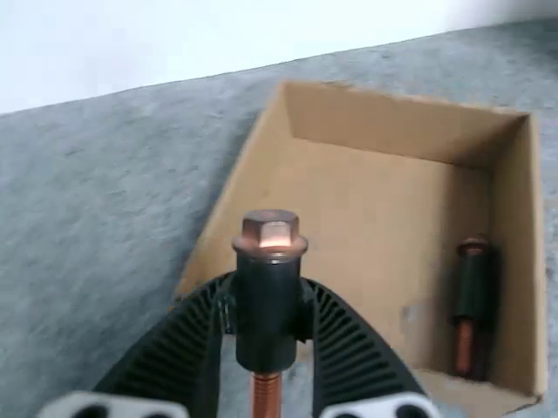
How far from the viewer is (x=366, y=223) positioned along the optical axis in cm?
24.4

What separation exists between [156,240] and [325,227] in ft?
0.36

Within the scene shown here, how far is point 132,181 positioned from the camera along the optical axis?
0.28m

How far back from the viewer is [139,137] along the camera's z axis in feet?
1.01

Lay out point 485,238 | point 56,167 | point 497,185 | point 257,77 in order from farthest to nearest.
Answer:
1. point 257,77
2. point 56,167
3. point 497,185
4. point 485,238

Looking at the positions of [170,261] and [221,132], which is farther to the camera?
[221,132]

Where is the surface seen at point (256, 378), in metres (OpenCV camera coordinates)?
(-0.010, 0.050, 0.117)

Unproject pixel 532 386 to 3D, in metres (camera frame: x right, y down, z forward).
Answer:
(0.090, 0.065, 0.145)

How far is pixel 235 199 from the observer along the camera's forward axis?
0.690 ft

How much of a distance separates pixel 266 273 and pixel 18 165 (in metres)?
0.29

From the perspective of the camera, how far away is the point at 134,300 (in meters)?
0.23

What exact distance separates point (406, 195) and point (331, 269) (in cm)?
7.2

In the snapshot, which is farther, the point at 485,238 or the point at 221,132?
the point at 221,132

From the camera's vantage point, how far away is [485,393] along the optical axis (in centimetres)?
15.1

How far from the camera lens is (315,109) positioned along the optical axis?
26.2 centimetres

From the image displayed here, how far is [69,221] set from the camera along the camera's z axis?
0.27 meters

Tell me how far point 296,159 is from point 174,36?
0.15 metres
